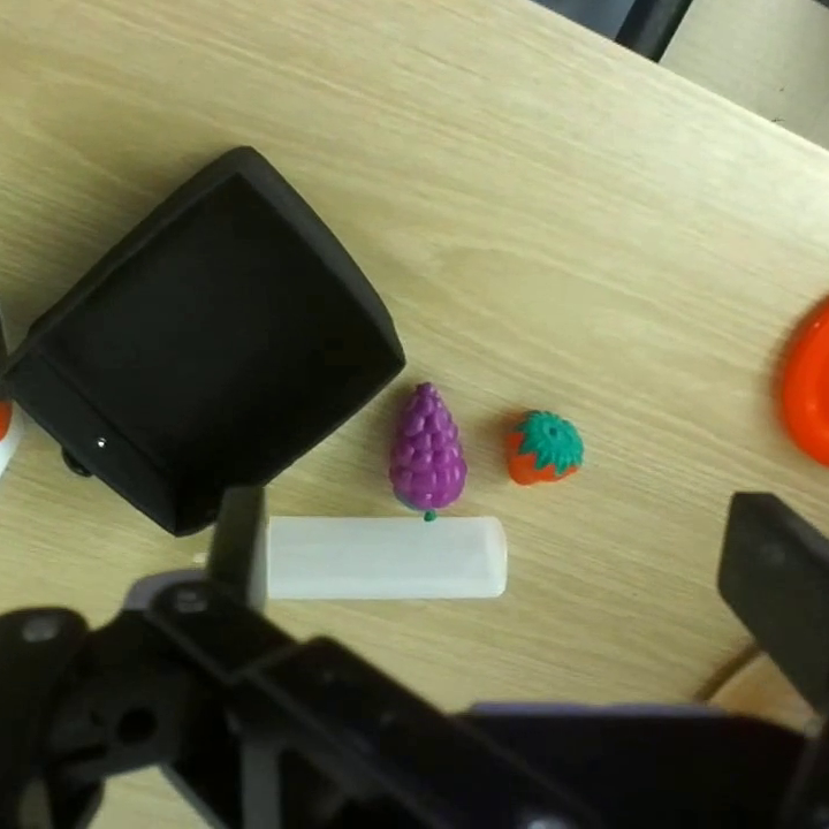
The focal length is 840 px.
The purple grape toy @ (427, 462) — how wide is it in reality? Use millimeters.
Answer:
42 millimeters
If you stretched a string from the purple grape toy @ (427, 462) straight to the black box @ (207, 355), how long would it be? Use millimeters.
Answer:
142 millimeters
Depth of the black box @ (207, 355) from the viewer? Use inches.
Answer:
19.2 inches
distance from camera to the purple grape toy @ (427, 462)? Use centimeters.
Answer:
49.1 centimeters
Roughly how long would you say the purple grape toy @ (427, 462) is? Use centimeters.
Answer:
6.8 centimeters
